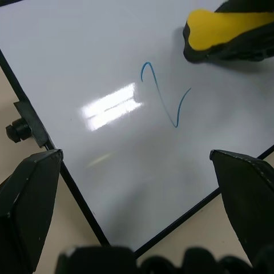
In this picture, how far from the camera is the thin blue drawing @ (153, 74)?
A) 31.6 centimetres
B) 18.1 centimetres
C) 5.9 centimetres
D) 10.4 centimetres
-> B
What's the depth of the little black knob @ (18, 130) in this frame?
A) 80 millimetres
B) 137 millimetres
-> B
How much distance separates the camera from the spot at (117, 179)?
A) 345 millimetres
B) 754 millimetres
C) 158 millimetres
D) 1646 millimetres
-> C
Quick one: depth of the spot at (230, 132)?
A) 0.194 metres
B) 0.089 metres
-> A
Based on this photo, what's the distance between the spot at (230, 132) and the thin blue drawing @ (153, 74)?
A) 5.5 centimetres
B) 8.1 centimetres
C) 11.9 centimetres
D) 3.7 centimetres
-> B
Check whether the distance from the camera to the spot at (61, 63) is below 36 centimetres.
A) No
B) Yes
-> B
